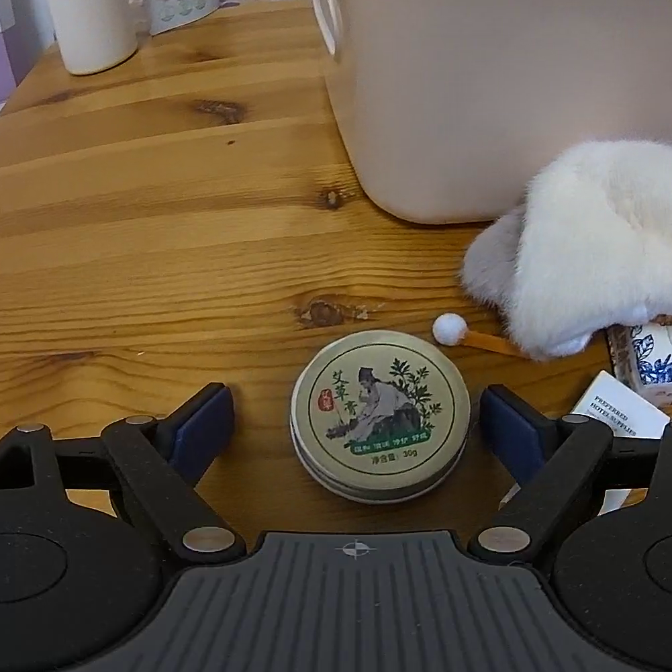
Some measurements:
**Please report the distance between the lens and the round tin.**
14.2 cm.

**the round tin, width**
5.2 cm.

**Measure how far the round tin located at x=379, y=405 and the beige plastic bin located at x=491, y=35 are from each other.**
11.6 cm.

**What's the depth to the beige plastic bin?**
13.7 cm.

